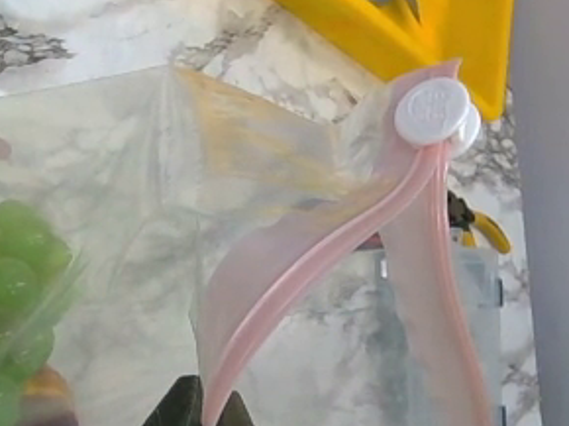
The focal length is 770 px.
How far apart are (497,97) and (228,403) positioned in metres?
0.611

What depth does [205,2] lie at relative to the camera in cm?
53.6

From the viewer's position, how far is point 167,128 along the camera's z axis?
1.580ft

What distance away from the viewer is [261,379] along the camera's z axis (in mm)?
538

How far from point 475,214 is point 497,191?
71 mm

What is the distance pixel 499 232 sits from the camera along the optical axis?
0.800m

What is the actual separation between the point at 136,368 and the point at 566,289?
1.915ft

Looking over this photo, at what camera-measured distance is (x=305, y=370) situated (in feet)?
1.883

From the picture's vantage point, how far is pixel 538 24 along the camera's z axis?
2.877 feet

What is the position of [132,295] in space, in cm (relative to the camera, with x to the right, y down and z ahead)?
(-9.1, 5.0, 45.4)

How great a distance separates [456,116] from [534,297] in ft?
2.624

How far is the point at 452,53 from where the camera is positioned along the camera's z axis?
0.739m

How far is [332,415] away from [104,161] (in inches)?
10.76

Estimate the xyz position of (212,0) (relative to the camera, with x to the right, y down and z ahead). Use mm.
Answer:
(-50, -142, 541)

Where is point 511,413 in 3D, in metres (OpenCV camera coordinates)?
(0.241, 0.214, 0.813)

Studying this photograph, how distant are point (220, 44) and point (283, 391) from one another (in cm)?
24.9

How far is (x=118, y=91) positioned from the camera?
47.2 cm

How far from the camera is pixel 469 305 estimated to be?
698 mm
